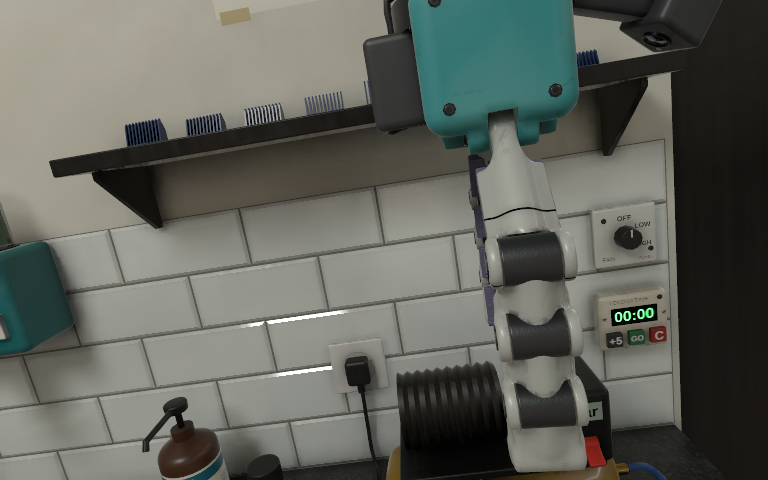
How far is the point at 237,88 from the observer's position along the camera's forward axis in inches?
24.77

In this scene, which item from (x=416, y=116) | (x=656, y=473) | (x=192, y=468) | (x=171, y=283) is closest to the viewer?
(x=416, y=116)

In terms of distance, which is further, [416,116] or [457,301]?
[457,301]

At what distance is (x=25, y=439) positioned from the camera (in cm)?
76.3

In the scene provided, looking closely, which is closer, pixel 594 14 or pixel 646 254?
pixel 594 14

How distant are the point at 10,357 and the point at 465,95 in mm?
884

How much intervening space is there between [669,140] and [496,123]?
0.59 meters

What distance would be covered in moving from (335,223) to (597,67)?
37.9 centimetres

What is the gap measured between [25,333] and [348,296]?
17.22 inches

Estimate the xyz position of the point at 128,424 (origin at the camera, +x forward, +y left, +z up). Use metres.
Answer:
(0.749, 0.417, -0.301)

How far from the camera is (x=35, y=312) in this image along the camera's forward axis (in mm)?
638

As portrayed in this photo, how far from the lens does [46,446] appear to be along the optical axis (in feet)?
2.51

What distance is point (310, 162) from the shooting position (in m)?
0.65

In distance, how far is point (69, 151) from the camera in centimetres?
65.7

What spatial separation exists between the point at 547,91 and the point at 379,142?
50.2cm

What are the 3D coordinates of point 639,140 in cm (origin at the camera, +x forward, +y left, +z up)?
(62.4, -34.7, 13.5)

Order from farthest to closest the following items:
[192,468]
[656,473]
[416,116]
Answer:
[192,468], [656,473], [416,116]

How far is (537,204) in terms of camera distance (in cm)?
14.0

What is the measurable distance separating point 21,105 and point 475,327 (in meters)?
0.72

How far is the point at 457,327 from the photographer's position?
691 millimetres

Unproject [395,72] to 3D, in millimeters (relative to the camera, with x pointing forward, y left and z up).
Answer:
(178, -4, 65)

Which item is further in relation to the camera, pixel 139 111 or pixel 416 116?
pixel 139 111

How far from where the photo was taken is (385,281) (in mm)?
679
